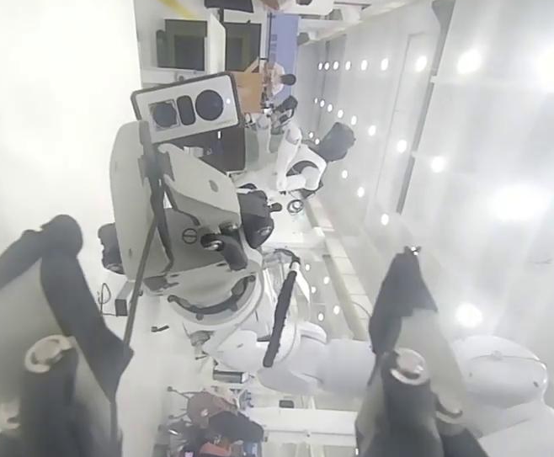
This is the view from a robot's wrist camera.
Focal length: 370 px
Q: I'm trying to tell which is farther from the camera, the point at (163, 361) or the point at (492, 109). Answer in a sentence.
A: The point at (492, 109) is more distant.
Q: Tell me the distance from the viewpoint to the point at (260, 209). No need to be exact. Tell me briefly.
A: Estimated at 0.2 metres.
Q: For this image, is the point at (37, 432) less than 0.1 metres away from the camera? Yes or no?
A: yes
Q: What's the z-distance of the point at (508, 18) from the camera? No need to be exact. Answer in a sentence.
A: I'd say 4.9 metres.
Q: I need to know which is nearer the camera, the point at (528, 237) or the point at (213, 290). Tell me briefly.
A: Closer: the point at (213, 290)
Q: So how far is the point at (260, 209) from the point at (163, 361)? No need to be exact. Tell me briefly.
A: roughly 3.9 metres
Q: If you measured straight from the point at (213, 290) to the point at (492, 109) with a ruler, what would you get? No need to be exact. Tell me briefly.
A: approx 5.7 metres
